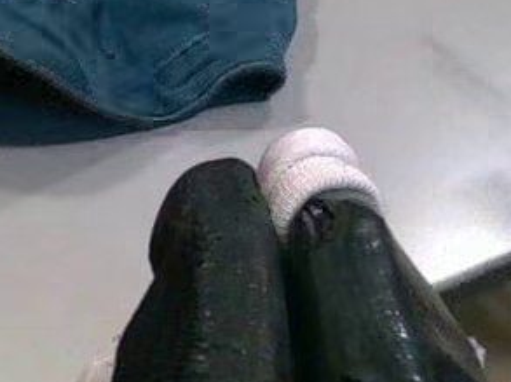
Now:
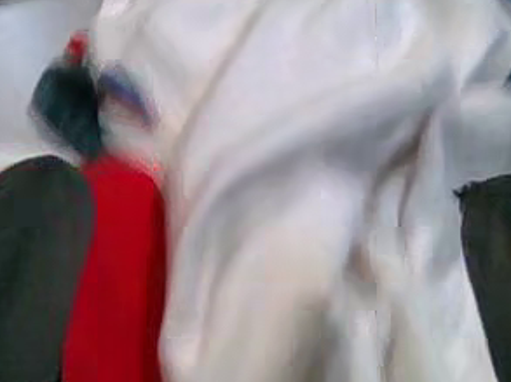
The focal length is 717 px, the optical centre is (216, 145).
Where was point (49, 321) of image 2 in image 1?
on the gripper
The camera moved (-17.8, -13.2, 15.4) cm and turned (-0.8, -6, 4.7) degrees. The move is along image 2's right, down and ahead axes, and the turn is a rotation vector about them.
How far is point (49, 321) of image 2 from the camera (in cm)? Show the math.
In image 1: it moves with the camera, so can't triangulate
Depth by eye ≈ 8.5 cm
